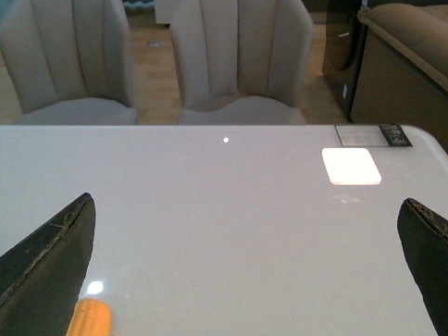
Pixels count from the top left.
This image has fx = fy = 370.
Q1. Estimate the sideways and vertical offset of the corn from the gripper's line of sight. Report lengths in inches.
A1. left by 5.4, down by 11.5

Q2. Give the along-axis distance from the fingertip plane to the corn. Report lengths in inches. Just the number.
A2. 5.6

